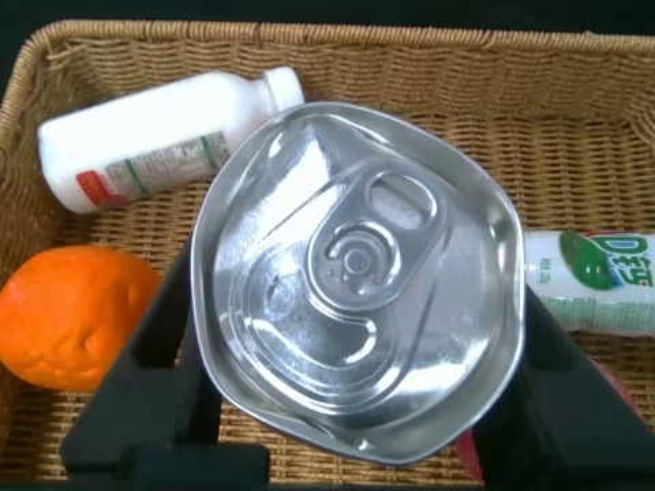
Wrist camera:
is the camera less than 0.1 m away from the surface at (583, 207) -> no
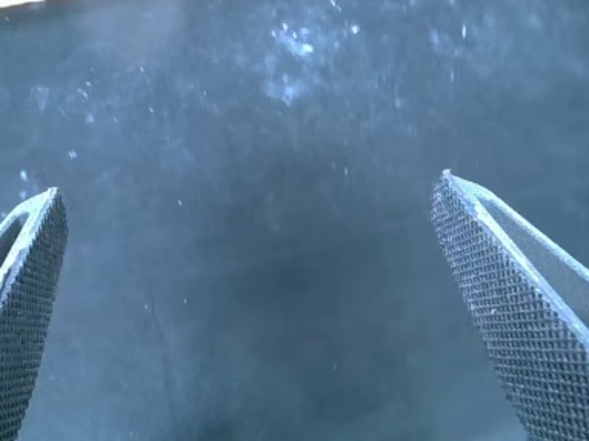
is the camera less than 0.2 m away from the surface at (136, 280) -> no
